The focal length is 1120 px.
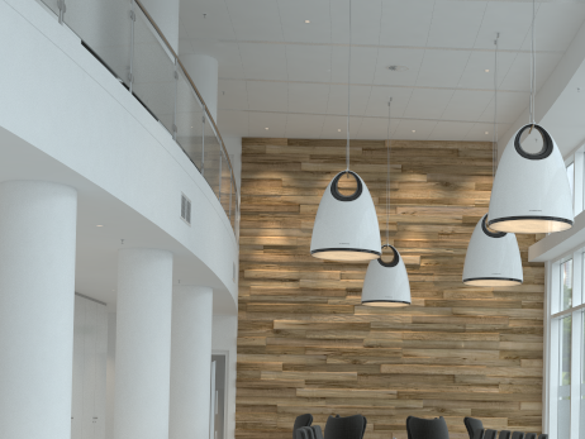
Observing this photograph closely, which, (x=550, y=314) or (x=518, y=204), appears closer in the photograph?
(x=518, y=204)

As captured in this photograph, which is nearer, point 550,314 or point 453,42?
point 453,42

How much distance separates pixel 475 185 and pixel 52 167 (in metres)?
14.3

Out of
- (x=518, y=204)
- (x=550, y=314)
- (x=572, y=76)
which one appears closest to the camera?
(x=518, y=204)

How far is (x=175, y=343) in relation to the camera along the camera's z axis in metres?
17.5

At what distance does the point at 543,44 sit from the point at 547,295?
650 cm

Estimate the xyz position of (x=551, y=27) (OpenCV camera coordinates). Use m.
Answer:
(3.69, -2.72, 16.27)

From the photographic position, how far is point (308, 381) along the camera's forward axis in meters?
22.3

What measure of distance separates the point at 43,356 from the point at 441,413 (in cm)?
1342

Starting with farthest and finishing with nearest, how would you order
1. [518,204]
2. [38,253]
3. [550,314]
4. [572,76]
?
1. [550,314]
2. [572,76]
3. [518,204]
4. [38,253]

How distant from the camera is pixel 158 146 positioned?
1233 cm

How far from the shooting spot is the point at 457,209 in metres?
22.6

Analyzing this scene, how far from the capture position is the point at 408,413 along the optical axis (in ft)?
72.3

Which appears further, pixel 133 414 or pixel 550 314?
pixel 550 314

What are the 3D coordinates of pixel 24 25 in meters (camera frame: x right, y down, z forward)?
(-1.94, -1.39, 8.74)

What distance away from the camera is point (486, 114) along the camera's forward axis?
821 inches

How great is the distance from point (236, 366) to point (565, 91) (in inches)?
349

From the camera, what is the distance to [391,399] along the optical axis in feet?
72.5

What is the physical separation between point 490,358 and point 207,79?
26.7 feet

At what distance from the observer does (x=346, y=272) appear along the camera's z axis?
22.6 metres

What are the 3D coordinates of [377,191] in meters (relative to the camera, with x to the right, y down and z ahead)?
(1.73, -0.55, 22.87)

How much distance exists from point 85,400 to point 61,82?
11012 millimetres

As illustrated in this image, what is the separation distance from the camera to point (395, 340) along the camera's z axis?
22.3 m
